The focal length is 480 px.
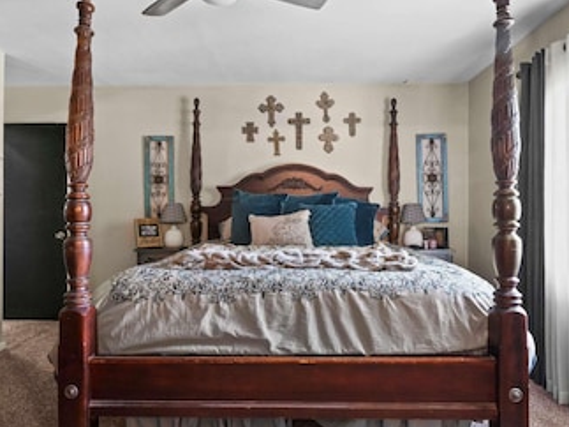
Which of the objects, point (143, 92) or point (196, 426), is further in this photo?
point (143, 92)

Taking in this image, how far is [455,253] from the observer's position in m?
4.61

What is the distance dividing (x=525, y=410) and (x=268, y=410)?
1075 mm

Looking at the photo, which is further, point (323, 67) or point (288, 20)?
point (323, 67)

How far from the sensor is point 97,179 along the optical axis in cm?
467

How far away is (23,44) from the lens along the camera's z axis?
3.52 meters

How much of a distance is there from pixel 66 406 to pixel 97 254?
9.23ft

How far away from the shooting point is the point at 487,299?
2123 mm

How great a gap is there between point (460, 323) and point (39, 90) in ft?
14.5

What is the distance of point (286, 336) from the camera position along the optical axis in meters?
2.05

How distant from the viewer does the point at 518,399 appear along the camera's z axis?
1958mm

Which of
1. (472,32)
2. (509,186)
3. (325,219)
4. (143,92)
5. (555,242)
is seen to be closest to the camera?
(509,186)

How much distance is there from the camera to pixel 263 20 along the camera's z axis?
3.07m

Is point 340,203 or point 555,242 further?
point 340,203

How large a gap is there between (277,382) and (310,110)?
3125 mm

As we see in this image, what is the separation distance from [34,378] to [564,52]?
3837 mm

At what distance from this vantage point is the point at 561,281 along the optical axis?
8.81 ft

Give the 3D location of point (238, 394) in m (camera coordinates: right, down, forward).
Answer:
(-0.19, 0.77, 2.02)

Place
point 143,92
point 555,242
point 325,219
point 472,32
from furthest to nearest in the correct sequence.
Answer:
point 143,92
point 325,219
point 472,32
point 555,242

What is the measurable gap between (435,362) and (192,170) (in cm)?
308

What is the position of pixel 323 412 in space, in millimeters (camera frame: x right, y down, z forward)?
(166, 838, 2001)

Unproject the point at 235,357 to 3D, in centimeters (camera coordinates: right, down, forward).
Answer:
(-21, 62, 204)

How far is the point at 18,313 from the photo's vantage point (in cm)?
478
